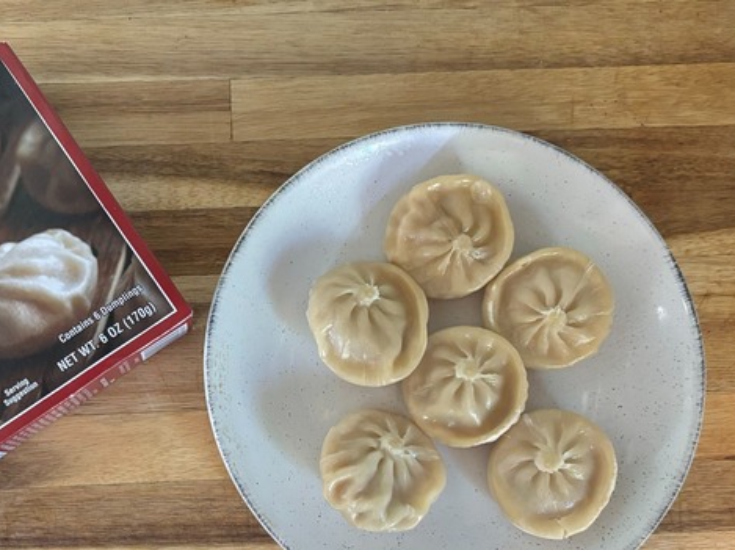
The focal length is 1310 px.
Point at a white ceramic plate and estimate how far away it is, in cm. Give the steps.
Location: (307, 397)
Edge pixels: (213, 298), (693, 453)
Size in the image = sqrt((693 - 213)^2 + (453 - 298)^2) = 504 px
Physical size ≈ 21.0 cm
Distance = focal length * physical size / size in the image = 1310 * 21.0 / 504 = 54.6 cm
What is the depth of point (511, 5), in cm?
60.1
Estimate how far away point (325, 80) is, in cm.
59.5
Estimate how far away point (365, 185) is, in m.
0.559
